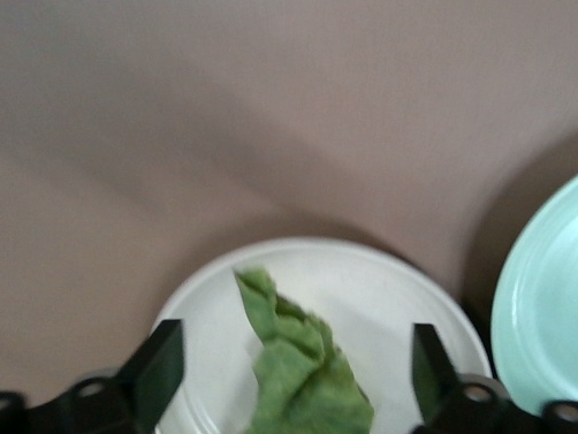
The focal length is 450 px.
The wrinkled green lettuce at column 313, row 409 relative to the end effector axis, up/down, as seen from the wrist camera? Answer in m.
down 0.076
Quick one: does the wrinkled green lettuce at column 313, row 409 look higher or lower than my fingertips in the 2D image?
lower
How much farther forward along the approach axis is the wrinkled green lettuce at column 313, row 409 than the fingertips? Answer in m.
0.084
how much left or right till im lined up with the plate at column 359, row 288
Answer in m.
right 0.029
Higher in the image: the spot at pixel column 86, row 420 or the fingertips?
the fingertips
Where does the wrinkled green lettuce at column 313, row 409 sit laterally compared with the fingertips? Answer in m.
right 0.003
